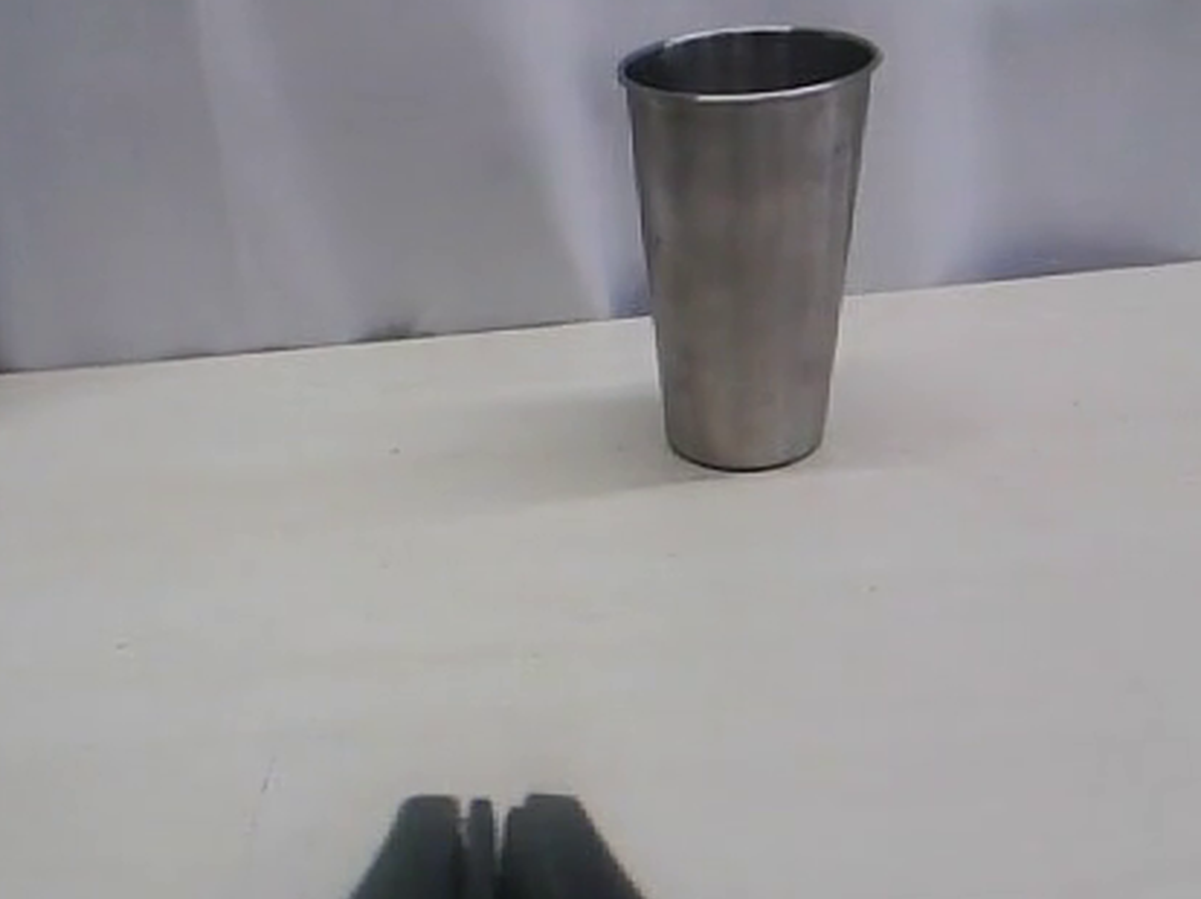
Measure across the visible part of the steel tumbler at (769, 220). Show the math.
True size: about 17.3 cm
Edges: (744, 30), (800, 456)
Apparent size = sqrt((800 - 744)^2 + (456 - 30)^2) = 430 px
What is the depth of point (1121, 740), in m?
0.411
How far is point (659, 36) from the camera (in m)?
0.628
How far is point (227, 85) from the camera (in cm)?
64.0
